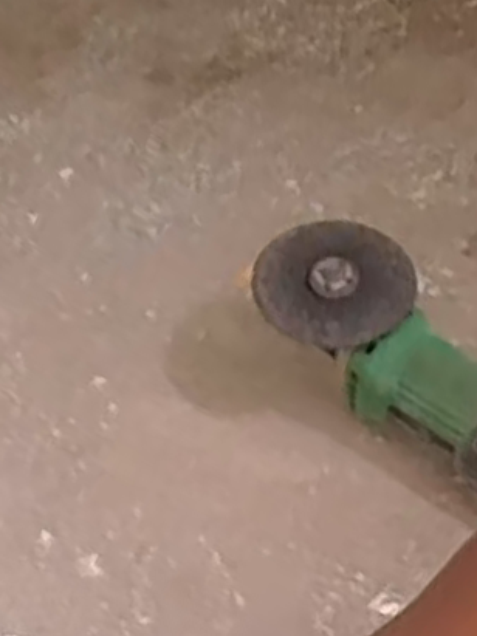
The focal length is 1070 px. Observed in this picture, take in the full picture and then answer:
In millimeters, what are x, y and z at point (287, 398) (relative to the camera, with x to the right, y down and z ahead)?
(32, 52, 687)

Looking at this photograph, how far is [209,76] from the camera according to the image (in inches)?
36.67

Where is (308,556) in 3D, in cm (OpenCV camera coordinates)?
(4.1, 13.8, 61.1)

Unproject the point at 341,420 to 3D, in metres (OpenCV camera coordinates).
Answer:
(0.065, 0.065, 0.672)

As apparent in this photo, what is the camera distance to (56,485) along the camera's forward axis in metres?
0.664

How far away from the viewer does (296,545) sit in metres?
0.616

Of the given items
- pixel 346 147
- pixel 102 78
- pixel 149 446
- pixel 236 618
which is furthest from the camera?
pixel 102 78

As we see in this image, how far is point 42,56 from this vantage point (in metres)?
0.967

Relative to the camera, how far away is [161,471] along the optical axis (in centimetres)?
66.2

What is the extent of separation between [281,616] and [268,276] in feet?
0.651

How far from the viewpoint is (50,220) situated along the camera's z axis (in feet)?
2.716

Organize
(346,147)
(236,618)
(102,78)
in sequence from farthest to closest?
(102,78), (346,147), (236,618)

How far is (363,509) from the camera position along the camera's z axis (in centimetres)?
63.1

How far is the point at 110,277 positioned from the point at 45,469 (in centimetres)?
16.7

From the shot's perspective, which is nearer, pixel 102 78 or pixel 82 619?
pixel 82 619

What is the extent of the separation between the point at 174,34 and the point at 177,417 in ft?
1.393

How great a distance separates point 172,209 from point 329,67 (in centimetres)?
20.7

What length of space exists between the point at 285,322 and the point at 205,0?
1.543 feet

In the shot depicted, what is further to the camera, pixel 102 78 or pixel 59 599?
pixel 102 78

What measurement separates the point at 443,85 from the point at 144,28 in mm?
280

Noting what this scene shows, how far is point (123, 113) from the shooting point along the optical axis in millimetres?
899

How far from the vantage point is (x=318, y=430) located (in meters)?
0.671
